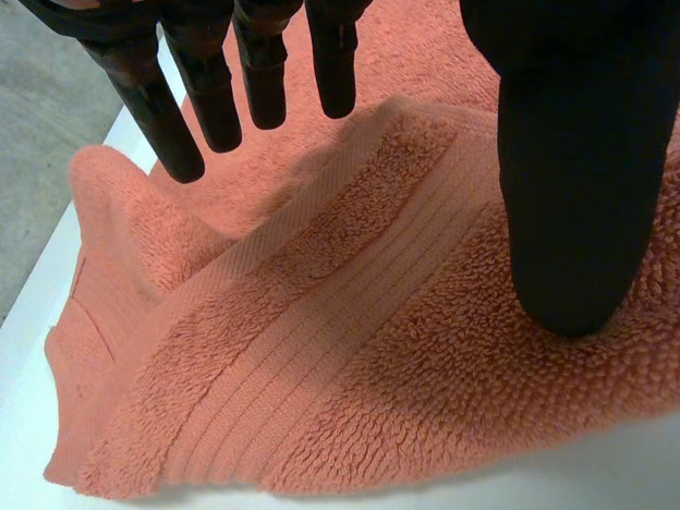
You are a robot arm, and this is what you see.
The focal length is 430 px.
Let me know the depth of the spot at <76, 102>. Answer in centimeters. 54.4 centimetres.
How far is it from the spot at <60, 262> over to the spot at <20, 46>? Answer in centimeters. 27.3 centimetres.
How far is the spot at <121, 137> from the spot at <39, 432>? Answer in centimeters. 35.4 centimetres.
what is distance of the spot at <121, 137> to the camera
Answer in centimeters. 51.7 centimetres.
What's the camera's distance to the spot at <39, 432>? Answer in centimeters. 28.5 centimetres.
